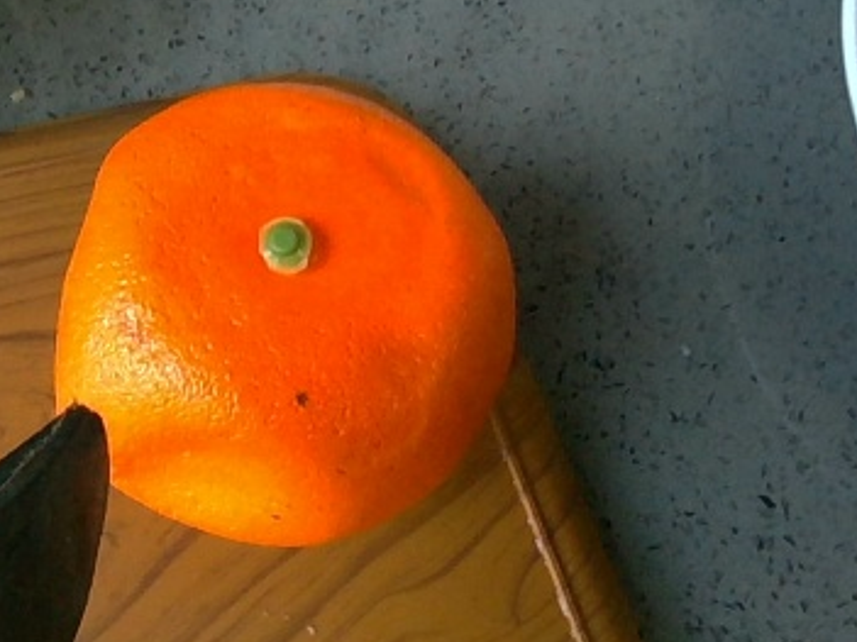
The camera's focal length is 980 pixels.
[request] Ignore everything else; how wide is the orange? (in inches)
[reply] About 2.6 inches.
